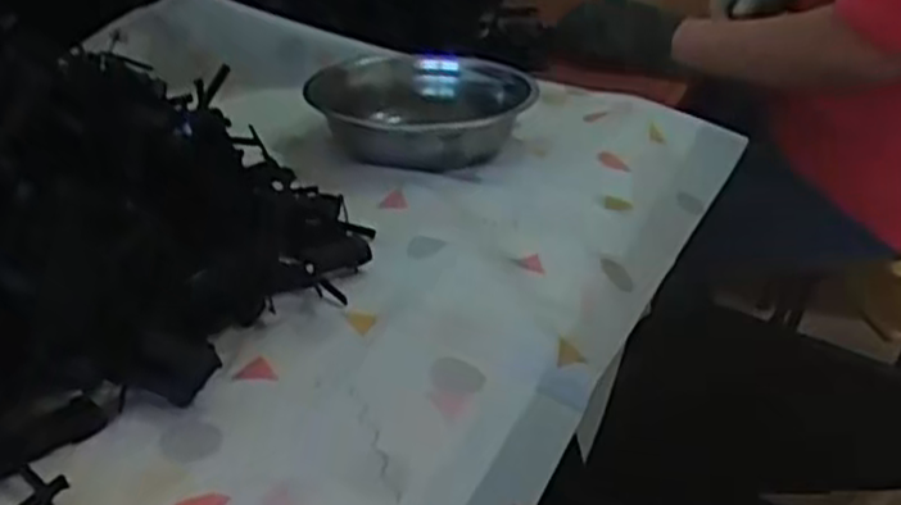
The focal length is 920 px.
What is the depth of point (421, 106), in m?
0.855
